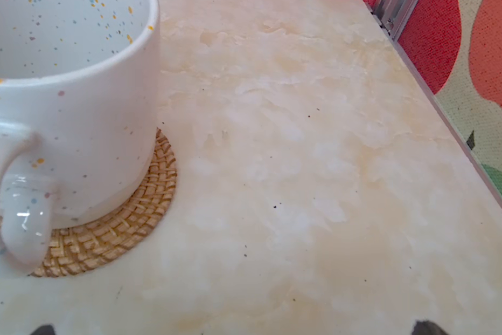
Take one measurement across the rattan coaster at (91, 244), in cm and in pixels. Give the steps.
Real span ~ 8.3 cm
Edges: (54, 277), (175, 161)
Span in the image = sqrt((175 - 54)**2 + (277 - 161)**2) = 168 px
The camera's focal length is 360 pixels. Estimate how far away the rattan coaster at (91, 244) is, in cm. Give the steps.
Distance from the camera = focal length * real span / span in the image = 360 * 8.3 / 168 = 17.8 cm
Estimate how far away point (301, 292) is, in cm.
18.4
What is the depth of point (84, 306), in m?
0.161
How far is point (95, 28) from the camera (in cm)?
18.3
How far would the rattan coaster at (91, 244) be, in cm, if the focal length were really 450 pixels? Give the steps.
Distance from the camera = focal length * real span / span in the image = 450 * 8.3 / 168 = 22.2 cm
